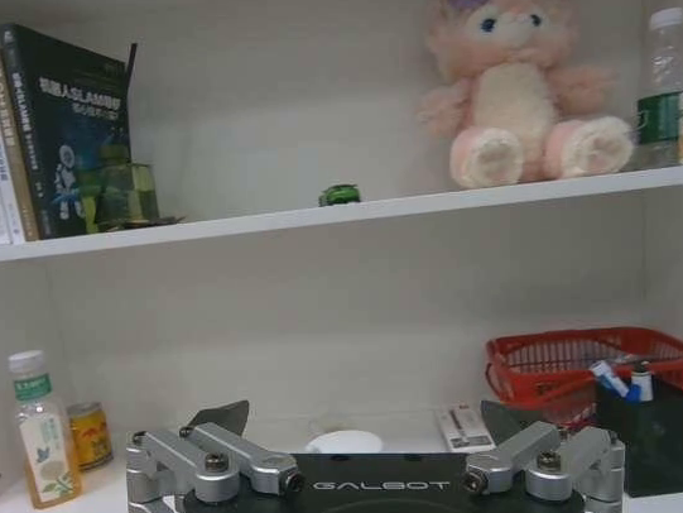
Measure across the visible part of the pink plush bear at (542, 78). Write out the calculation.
True span ≈ 20.8 cm
Edge pixels: (433, 91), (605, 72)
Span in pixels = sqrt((605 - 433)^2 + (91 - 72)^2) = 173 px
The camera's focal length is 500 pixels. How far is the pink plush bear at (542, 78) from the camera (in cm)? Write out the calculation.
Depth = focal length * true span / span in pixels = 500 * 20.8 / 173 = 60.1 cm
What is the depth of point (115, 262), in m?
0.826
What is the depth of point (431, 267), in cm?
78.1
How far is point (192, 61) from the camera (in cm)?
75.5
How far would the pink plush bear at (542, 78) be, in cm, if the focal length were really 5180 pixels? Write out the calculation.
Depth = focal length * true span / span in pixels = 5180 * 20.8 / 173 = 622.8 cm
